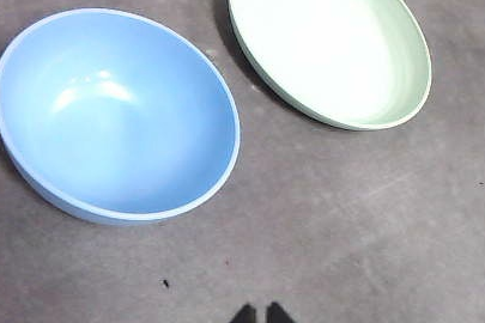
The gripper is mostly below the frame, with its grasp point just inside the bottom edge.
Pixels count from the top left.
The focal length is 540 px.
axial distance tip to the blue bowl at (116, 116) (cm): 23.9
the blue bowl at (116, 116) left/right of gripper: left
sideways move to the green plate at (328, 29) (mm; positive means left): -59
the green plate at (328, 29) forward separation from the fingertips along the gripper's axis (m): 0.410
